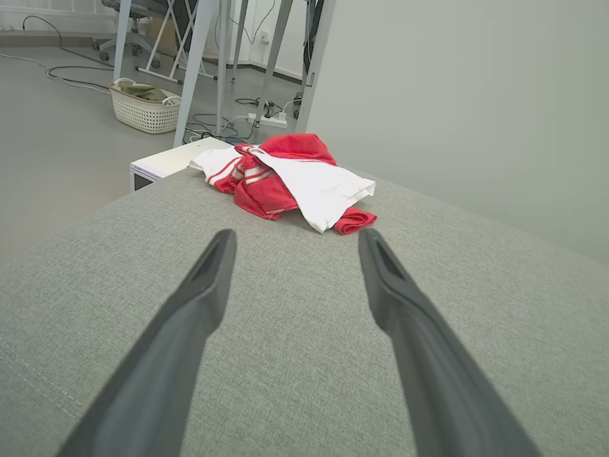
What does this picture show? A two-fingered gripper faces a crumpled red and white cloth on a grey fabric surface, with a room floor, cables and furniture legs behind it.
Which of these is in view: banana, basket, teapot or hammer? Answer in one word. Basket
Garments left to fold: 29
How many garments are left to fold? 29 garments
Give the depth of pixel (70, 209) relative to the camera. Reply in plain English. Relative to the camera, pixel (70, 209) sits at a depth of 86 centimeters.
